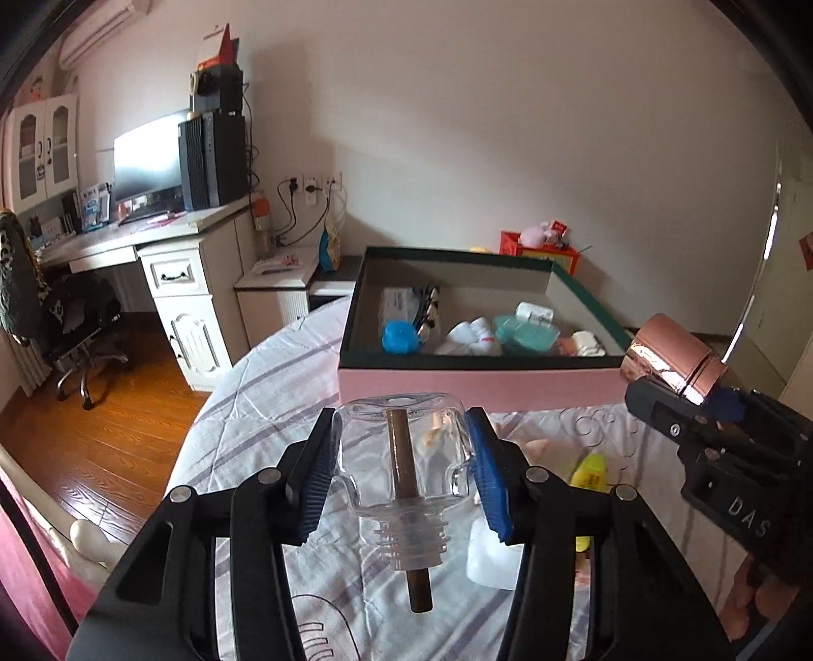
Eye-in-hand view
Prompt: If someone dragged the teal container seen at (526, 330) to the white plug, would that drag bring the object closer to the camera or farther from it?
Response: closer

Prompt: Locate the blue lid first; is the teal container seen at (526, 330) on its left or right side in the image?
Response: right

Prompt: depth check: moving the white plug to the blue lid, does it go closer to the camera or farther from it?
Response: farther

